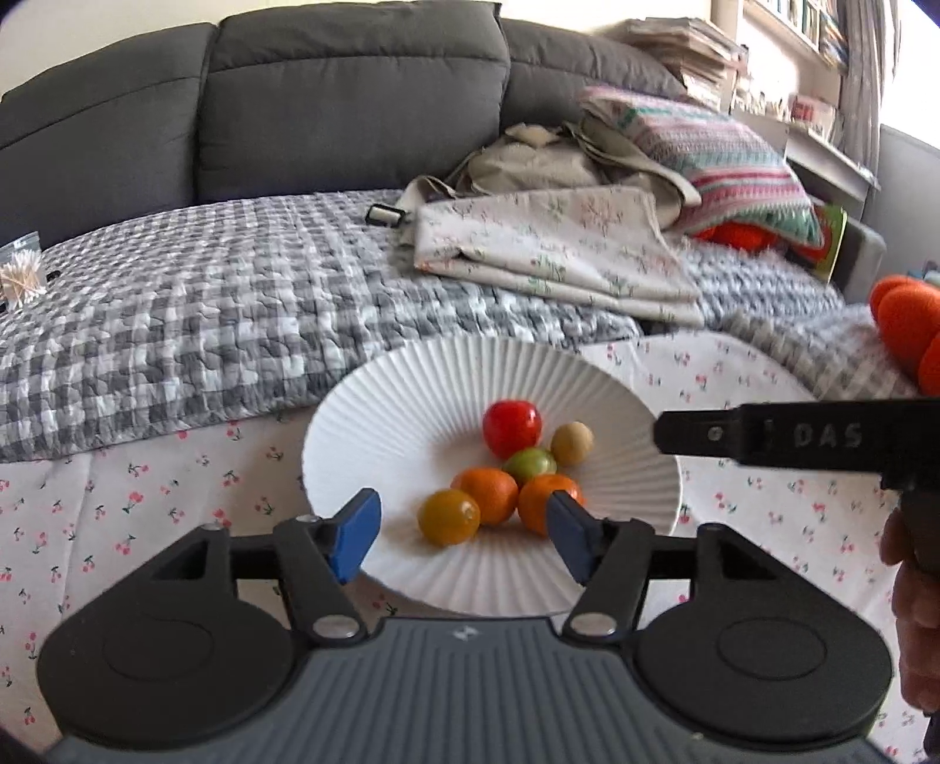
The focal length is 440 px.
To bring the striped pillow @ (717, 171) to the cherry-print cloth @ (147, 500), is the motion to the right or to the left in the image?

left

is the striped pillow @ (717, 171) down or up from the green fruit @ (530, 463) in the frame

up

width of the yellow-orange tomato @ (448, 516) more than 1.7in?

no

